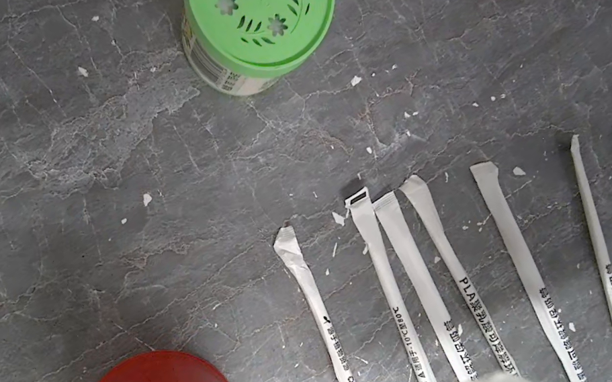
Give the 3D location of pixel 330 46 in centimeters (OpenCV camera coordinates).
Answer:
(1.1, -7.6, 27.7)

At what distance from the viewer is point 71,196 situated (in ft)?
0.715

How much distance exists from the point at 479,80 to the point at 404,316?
0.471ft

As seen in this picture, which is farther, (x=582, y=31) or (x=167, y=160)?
(x=582, y=31)

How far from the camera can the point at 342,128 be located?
0.276m

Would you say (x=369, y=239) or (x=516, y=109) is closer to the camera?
(x=369, y=239)

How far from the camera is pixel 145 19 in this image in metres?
0.239

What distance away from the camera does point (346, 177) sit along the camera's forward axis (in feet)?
0.903

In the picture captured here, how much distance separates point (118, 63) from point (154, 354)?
0.145 m

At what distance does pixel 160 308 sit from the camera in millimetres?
230

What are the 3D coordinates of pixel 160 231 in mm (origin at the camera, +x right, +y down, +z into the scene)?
(-79, 20, 233)

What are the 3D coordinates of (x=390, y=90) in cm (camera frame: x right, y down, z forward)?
(4.6, -5.4, 28.9)

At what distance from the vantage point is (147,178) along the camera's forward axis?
0.233m

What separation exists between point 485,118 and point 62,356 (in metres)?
0.281

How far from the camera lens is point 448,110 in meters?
0.303

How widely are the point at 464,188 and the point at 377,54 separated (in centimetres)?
9.3

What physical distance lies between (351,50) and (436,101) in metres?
0.060

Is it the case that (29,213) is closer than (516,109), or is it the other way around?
(29,213)

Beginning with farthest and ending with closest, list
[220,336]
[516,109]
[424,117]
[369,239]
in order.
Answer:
[516,109] → [424,117] → [369,239] → [220,336]

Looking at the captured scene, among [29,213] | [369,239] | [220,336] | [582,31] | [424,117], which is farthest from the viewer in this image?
[582,31]

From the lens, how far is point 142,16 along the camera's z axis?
0.239m

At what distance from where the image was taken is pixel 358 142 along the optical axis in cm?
27.9

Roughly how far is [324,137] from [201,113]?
7.1 centimetres
